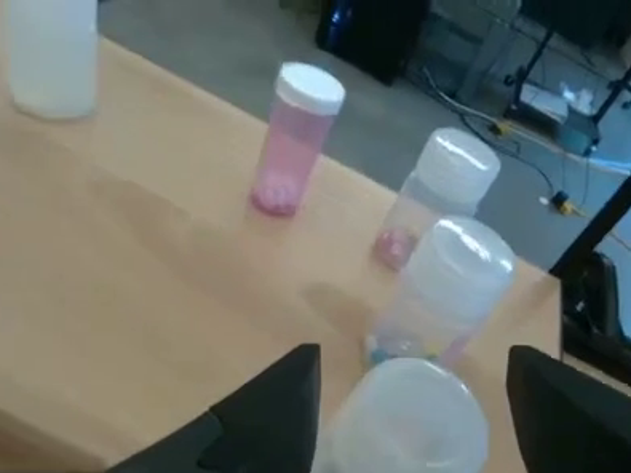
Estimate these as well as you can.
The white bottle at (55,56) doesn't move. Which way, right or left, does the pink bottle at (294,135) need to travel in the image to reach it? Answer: Left
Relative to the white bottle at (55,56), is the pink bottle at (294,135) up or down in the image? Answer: Down
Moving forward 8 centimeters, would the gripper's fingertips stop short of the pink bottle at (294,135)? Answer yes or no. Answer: Yes
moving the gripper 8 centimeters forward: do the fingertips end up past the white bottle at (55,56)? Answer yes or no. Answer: No
